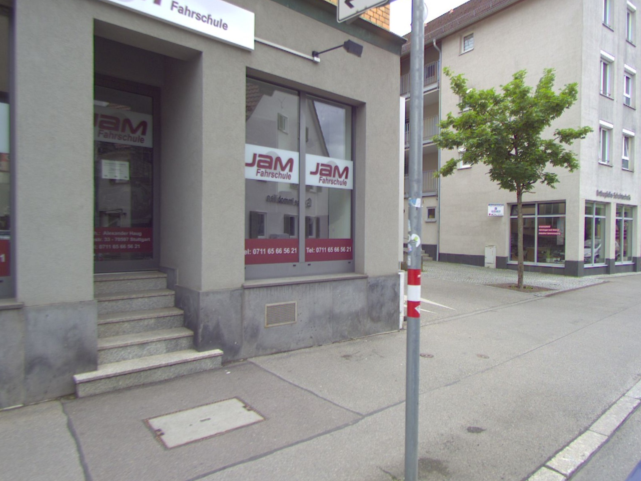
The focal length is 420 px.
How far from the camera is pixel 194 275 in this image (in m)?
4.67

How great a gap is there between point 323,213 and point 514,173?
285 inches

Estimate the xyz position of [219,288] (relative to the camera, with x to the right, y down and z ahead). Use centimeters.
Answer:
(-109, 50, 458)

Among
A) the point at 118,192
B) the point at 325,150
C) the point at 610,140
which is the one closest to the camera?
the point at 325,150

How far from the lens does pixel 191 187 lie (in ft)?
15.4

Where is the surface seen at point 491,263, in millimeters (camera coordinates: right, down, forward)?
(7679, 983, 18700)

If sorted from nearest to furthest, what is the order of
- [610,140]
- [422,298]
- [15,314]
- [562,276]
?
[15,314] → [422,298] → [562,276] → [610,140]

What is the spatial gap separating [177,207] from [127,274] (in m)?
0.99

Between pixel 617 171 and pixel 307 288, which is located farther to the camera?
pixel 617 171

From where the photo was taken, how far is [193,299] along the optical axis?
4.58 meters

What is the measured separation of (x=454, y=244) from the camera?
20604 mm

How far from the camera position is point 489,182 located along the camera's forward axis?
62.1 ft

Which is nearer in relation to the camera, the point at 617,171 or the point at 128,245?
the point at 128,245

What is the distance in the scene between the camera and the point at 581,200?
617 inches

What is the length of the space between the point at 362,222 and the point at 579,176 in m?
13.5

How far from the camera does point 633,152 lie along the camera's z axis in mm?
18573

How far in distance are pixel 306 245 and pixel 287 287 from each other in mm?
750

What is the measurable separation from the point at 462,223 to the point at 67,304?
61.9 feet

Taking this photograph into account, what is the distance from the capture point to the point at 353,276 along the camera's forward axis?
583 centimetres

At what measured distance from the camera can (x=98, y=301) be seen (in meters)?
3.83

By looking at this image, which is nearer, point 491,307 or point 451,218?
point 491,307

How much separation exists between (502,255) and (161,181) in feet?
54.2

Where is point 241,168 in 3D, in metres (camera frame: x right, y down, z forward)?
(-0.88, -0.78, 4.73)
